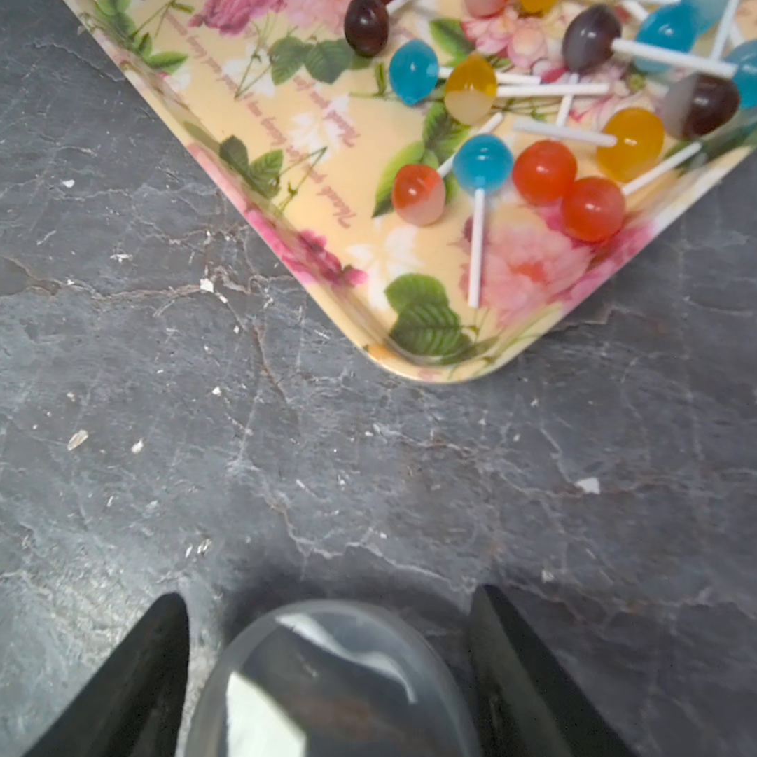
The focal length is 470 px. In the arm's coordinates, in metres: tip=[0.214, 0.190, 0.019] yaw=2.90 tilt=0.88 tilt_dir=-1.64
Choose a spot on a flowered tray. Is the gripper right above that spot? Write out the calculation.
Flowered tray: pixel (219, 32)
Spot straight below the gripper: (331, 628)
Error right in the image ≈ -0.040 m
Error up in the image ≈ 0.178 m
Image right, in the arm's axes = (cos(yaw), sin(yaw)) = (cos(2.90), sin(2.90)) = (-0.971, 0.239)
Image up, in the arm's axes = (-sin(yaw), cos(yaw)) = (-0.239, -0.971)
Move = error right × image right + error up × image up = -0.040 × (-0.971, 0.239) + 0.178 × (-0.239, -0.971) = (-0.004, -0.182) m
New position = tip + move = (0.214, 0.190) + (-0.004, -0.182) = (0.210, 0.008) m
Length of the move = √((-0.004)² + (-0.182)²) = 0.182 m
Lined up (within 0.02 m)? 0.182 ≥ 0.02, so no
